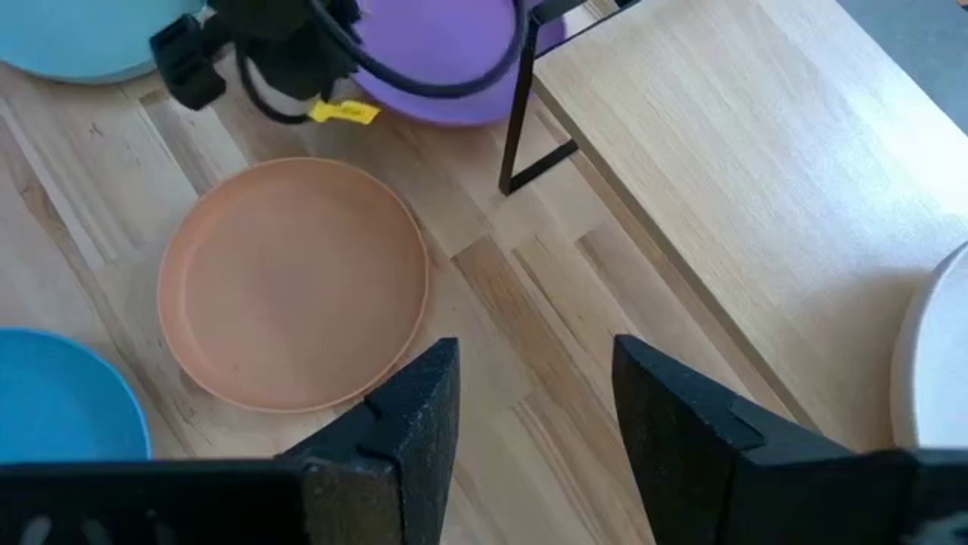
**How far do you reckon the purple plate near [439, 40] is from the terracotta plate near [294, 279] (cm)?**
Roughly 23.9 cm.

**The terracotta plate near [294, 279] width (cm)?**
Roughly 18.8 cm.

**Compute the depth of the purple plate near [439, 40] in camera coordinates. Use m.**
Roughly 0.427 m.

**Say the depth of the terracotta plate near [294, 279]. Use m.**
Roughly 0.366 m.

